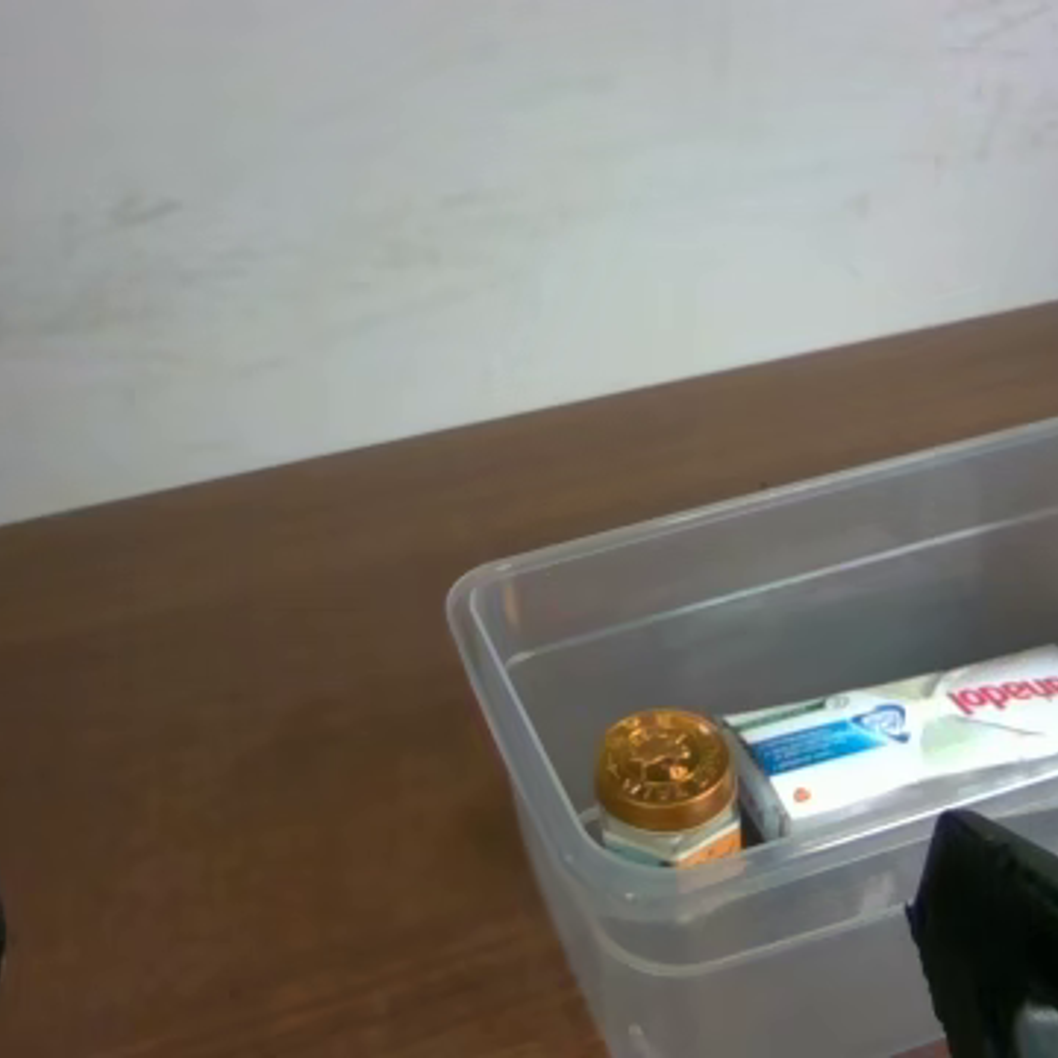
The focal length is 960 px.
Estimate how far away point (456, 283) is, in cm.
60.3
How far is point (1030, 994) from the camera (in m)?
0.079
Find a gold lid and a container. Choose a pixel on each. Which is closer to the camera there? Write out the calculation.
Gold lid: pixel (662, 768), depth: about 27.3 cm
Container: pixel (906, 568), depth: about 32.6 cm
Comparison: 27.3 < 32.6
Answer: gold lid
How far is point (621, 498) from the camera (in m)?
0.527
